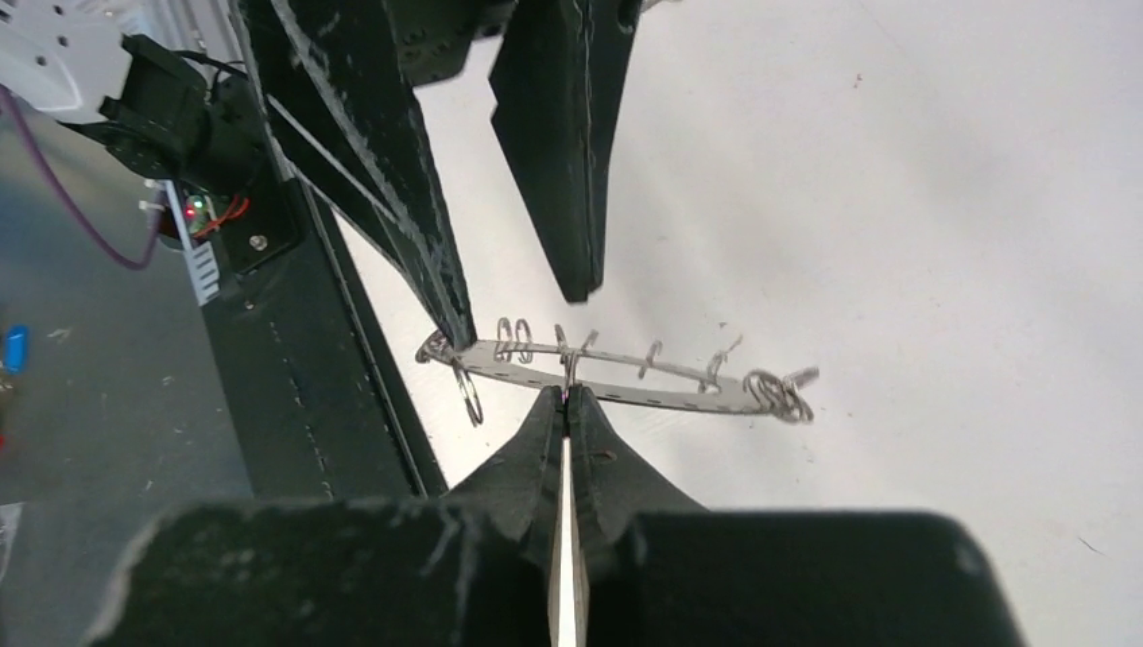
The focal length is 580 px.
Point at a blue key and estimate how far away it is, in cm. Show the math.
Position in the image: (18, 336)
Endpoints: (13, 374), (17, 327)
Apparent size = √((17 − 13)² + (374 − 327)²) = 47 px
Actual size ≈ 4.6 cm
Depth = focal length × actual size ÷ apparent size = 580 × 4.6 ÷ 47 = 56.8 cm
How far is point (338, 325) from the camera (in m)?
0.481
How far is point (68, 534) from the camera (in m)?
0.507
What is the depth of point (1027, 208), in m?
0.378
